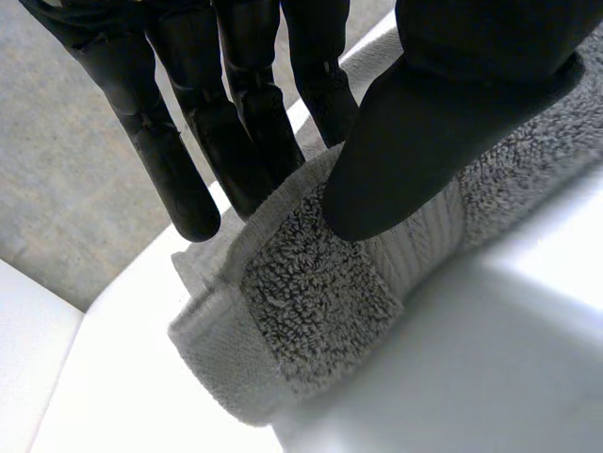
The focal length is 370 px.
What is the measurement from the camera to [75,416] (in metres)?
0.365

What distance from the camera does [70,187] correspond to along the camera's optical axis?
0.598m

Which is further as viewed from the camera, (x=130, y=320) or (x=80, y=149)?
(x=80, y=149)

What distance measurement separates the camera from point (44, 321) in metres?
0.552

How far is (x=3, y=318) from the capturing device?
0.496m

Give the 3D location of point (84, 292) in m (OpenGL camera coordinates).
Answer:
(-0.385, -0.110, -0.648)

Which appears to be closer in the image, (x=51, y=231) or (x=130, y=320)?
(x=130, y=320)

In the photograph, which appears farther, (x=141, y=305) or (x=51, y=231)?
(x=51, y=231)

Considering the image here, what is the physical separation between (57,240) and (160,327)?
356mm

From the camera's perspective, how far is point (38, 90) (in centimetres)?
55.1

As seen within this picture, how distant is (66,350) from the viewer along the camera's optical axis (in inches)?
21.02

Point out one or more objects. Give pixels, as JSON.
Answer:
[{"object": "towel", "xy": [310, 302]}]

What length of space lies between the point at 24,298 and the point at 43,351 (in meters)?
0.103

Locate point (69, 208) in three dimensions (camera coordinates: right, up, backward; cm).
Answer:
(-38.5, 3.6, -60.6)

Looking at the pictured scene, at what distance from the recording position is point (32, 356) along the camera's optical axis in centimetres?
48.4

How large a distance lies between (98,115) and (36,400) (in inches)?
16.31

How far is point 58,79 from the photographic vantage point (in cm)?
55.7

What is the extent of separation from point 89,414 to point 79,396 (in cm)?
5.6
